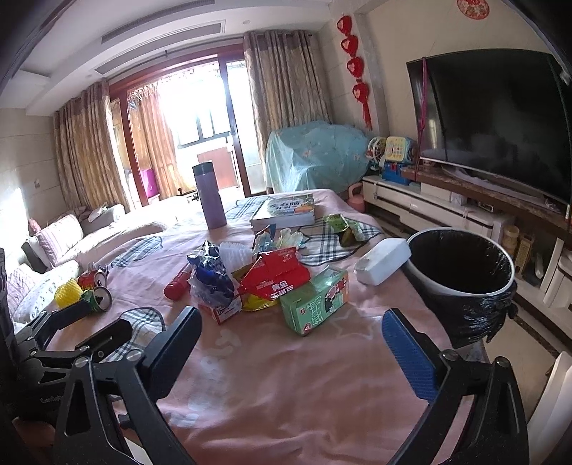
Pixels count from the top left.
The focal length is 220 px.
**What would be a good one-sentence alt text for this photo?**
Two black robot grippers reach over a living room table scattered with packages, next to a black-lined bin.

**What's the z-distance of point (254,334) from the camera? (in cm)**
25.1

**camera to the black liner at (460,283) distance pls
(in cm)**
33.6

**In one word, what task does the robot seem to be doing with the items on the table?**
Sorting

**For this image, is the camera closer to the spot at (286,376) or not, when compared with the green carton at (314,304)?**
yes

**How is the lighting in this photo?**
Bright daylight comes through the window at the back and overexposes the view outside, while the room is still clearly visible.

